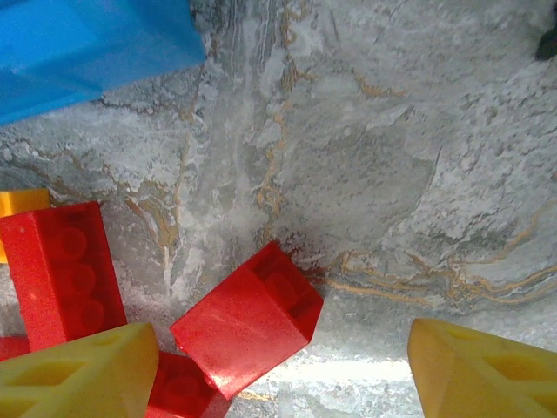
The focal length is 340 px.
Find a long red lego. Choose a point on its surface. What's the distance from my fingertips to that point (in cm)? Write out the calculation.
Where the fingertips would meet: at (283, 338), depth ≈ 9.3 cm
Long red lego: at (258, 318), depth ≈ 10.5 cm
Forward = object depth - fingertip depth = 10.5 - 9.3 = 1.2 cm
Right of the fingertips ≈ -0.8 cm
Down from the fingertips ≈ -0.2 cm
Distance = √(forward² + right² + down²) = √(1.2² + (-0.8)² + (-0.2)²) = 1.5 cm
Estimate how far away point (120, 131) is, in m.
0.14
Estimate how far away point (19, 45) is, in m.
0.09
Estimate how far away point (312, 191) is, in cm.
12.8
